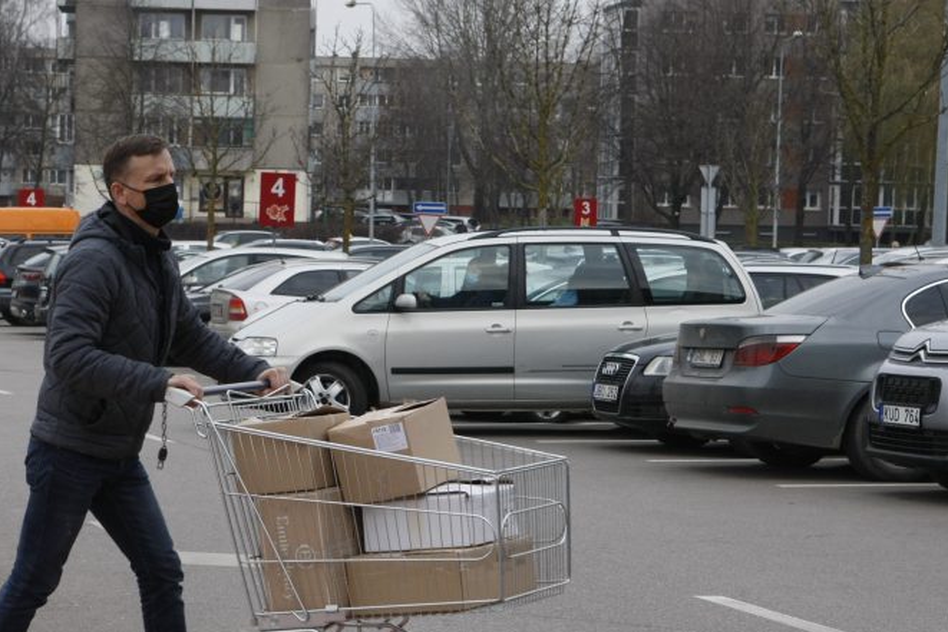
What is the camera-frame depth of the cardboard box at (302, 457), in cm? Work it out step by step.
Edges: (230, 437), (349, 416)
True size parallel to the image plane ≈ 35.2 cm
Size in the image = sqrt((349 - 230)^2 + (437 - 416)^2) = 121 px
Focal length ≈ 1920 px
Depth = focal length * true size / size in the image = 1920 * 35.2 / 121 = 558.5 cm
